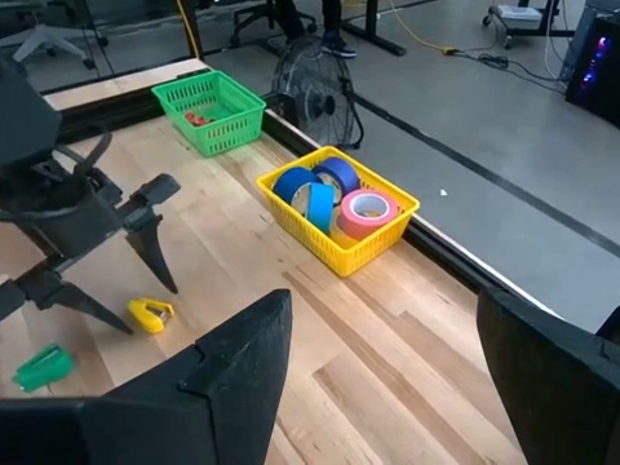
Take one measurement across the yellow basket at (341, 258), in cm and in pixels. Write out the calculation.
Physical size: about 11.6 cm
Opposite edges: (300, 241), (364, 166)
Apparent size = sqrt((364 - 300)^2 + (241 - 166)^2) = 99 px
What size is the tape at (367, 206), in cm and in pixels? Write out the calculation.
Physical size: about 6.2 cm
Opposite edges: (340, 226), (387, 196)
Apparent size = sqrt((387 - 340)^2 + (226 - 196)^2) = 56 px
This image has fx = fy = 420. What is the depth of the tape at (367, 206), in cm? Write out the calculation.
Depth = focal length * physical size / apparent size = 420 * 6.2 / 56 = 46.5 cm
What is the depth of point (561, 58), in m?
3.009
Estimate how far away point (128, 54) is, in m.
2.910
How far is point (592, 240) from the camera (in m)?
1.756
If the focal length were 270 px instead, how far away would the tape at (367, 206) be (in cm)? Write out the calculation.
Depth = focal length * physical size / apparent size = 270 * 6.2 / 56 = 29.9 cm
